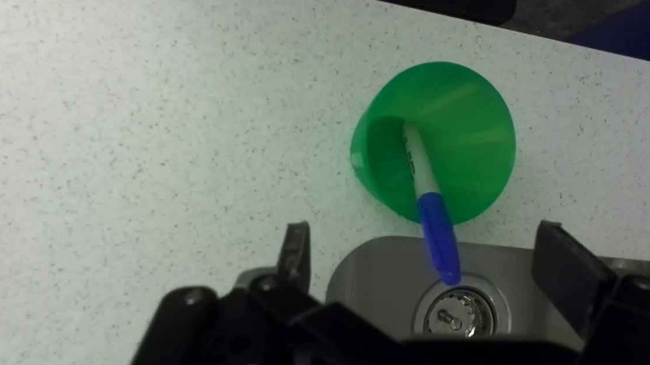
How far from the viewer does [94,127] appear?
244 millimetres

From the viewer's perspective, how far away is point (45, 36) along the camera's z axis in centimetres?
23.9

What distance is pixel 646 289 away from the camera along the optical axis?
10.9cm

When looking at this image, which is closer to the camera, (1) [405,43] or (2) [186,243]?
(2) [186,243]

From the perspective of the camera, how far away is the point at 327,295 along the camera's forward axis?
0.889ft

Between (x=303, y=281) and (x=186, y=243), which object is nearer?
(x=303, y=281)

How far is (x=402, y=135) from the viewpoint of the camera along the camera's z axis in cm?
26.1

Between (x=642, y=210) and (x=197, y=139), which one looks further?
(x=642, y=210)

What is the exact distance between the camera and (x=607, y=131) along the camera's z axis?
12.09 inches

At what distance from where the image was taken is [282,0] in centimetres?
26.3

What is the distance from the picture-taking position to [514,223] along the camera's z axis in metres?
0.294

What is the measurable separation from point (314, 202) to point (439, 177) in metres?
0.078

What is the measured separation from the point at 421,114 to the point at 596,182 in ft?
0.502

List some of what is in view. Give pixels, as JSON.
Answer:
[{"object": "strainer", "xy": [466, 318]}]

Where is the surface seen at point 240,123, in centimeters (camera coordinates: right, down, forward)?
(-5.1, -3.6, 25.9)

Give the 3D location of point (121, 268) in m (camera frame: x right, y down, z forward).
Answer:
(-0.116, 0.049, 0.247)

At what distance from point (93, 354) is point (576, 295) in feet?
0.808

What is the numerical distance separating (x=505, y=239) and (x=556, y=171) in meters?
0.063
